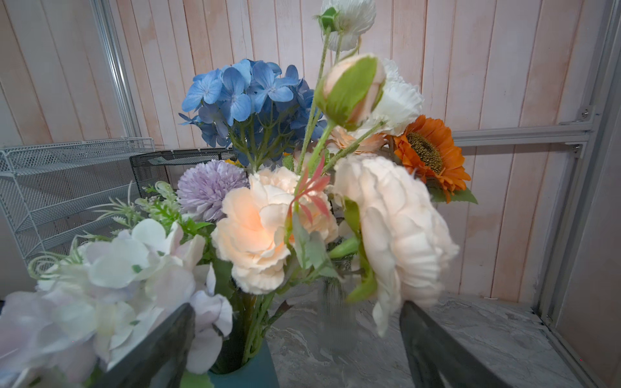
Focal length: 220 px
1. The teal vase near (x=250, y=369) - up or down from the gripper's centerline in the wrist image?
down
2. hmm, the teal vase near (x=250, y=369)... left of my hand or right?
left
